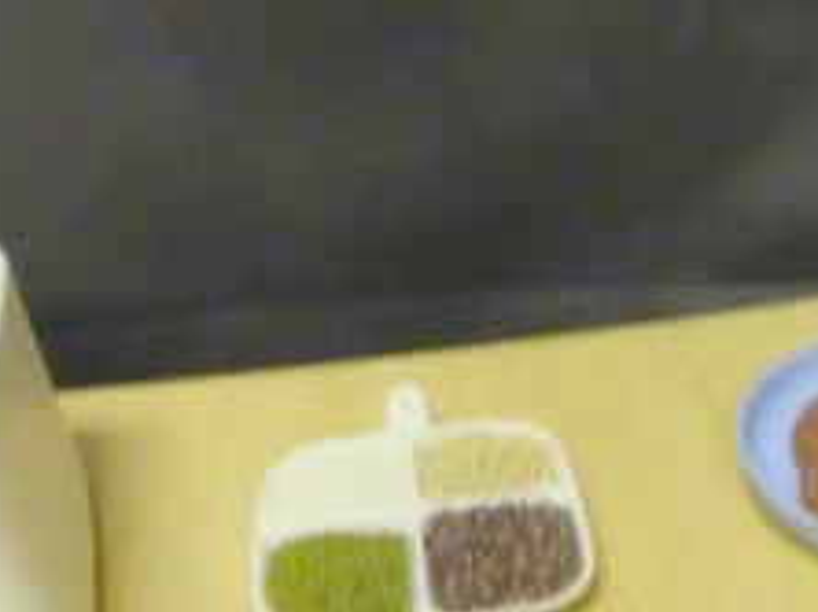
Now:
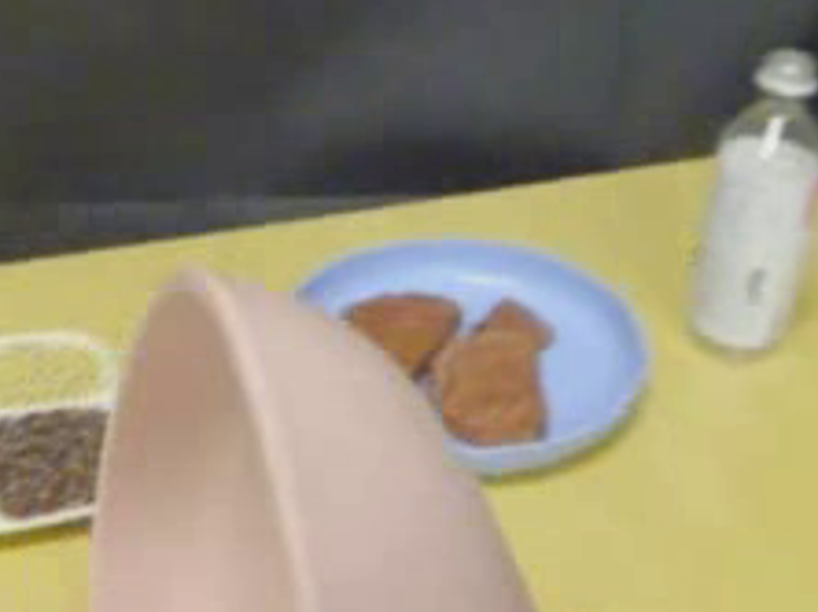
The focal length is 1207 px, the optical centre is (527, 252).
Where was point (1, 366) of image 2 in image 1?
[444, 456]
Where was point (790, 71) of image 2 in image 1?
out of view
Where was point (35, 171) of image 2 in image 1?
[488, 250]
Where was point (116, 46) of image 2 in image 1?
[571, 121]
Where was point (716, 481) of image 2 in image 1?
out of view
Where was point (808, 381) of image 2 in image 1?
out of view
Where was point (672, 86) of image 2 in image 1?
out of view
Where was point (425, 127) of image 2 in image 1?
out of view
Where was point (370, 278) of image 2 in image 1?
out of view
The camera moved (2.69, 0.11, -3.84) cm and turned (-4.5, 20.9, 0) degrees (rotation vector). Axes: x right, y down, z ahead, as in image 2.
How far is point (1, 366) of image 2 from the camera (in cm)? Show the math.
Match in image 1: (444, 456)
Lens distortion: too large to triangulate
Estimated depth ~ 62.8 cm
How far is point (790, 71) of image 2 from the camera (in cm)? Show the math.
Match in image 1: out of view, so can't triangulate
Estimated depth ~ 66.4 cm
